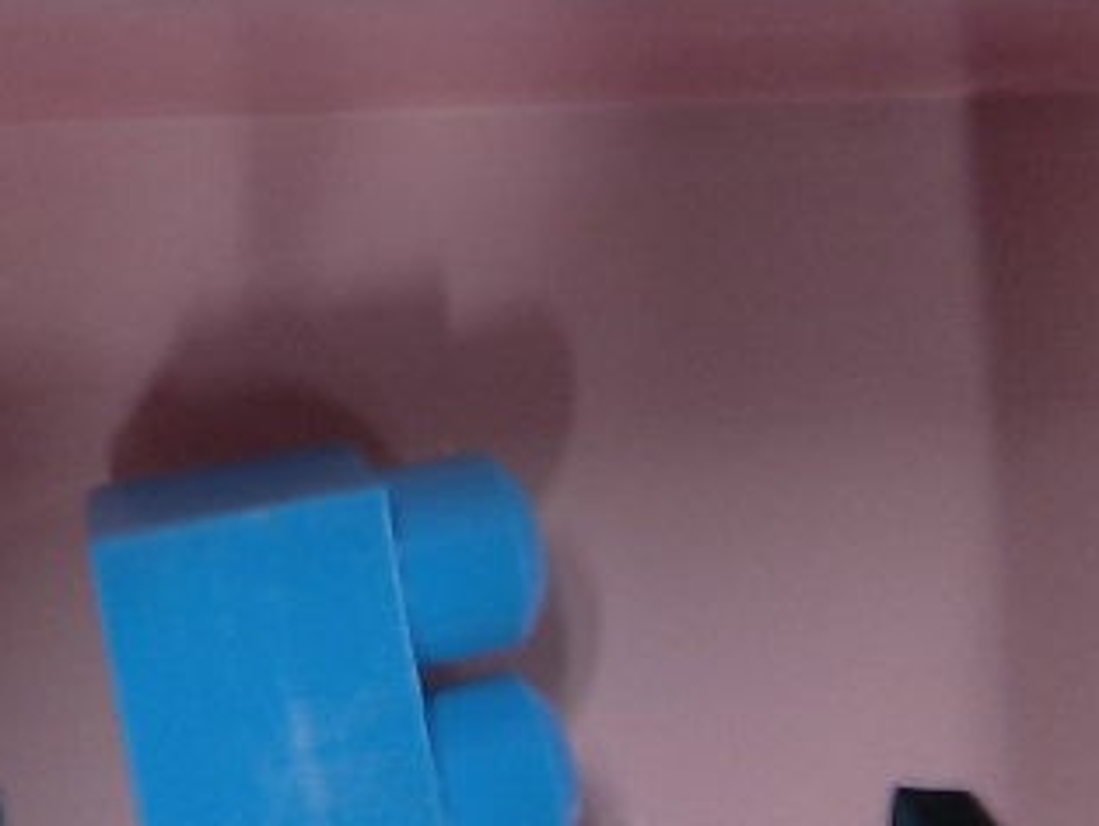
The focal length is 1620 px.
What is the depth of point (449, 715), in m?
0.215
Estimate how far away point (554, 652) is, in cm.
25.0
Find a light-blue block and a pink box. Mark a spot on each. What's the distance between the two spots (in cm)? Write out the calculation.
Light-blue block: pixel (330, 806), depth: about 20.9 cm
Pink box: pixel (936, 299), depth: about 25.6 cm
Difference across the image: about 11.5 cm
Depth difference = 25.6 - 20.9 = 4.7 cm
Distance = sqrt(difference across the image^2 + depth difference^2) = sqrt(11.5^2 + 4.7^2) = 12.4 cm
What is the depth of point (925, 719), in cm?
25.8
